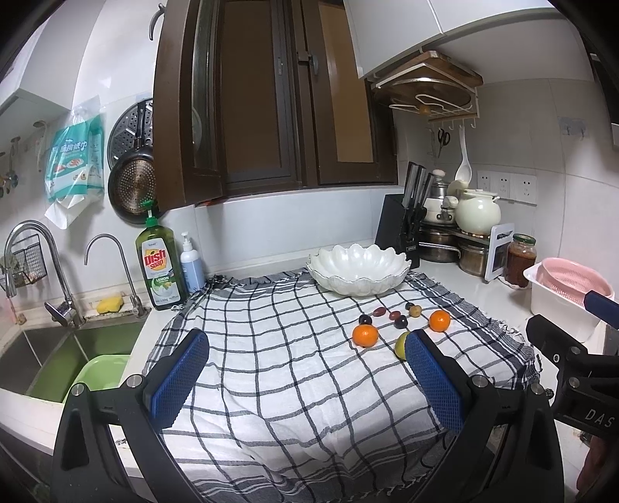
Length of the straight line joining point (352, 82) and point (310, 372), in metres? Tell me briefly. Measured point to point, point (352, 82) and point (310, 372) are 0.988 metres apart.
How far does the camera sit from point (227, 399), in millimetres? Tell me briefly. From where the picture was taken, point (227, 399) is about 296 millimetres away.
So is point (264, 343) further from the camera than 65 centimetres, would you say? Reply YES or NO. NO.
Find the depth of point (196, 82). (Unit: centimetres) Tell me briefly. The distance from the camera to point (196, 82) is 48.3 centimetres.
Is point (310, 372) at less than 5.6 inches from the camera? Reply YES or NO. NO.
